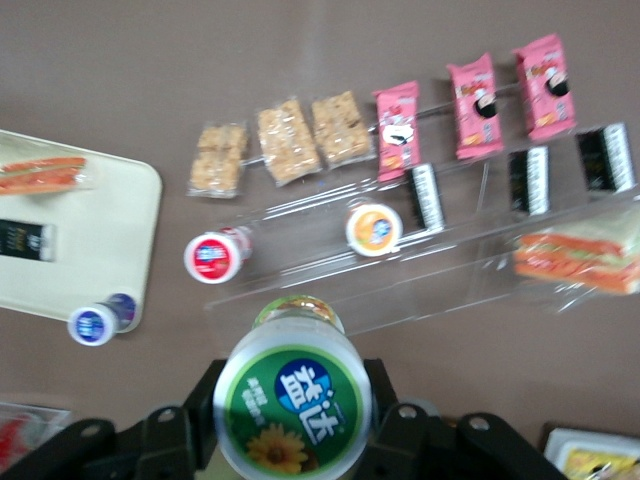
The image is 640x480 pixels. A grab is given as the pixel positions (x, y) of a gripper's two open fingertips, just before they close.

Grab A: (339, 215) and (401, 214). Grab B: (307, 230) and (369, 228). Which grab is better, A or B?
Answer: A

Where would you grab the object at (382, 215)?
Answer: [[347, 253], [393, 201]]

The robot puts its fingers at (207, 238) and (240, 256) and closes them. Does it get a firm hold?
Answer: No

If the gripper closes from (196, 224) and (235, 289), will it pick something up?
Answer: Yes

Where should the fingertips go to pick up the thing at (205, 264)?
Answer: [[203, 226], [237, 283]]

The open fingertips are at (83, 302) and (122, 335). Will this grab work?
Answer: Yes

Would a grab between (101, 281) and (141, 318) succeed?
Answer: No

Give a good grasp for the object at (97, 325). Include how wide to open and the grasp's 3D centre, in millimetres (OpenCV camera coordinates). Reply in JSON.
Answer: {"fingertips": [[88, 296], [118, 342]], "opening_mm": 78, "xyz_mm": [-315, 112, 546]}

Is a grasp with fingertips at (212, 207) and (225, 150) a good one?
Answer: No

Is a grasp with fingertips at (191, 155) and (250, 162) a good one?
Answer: Yes

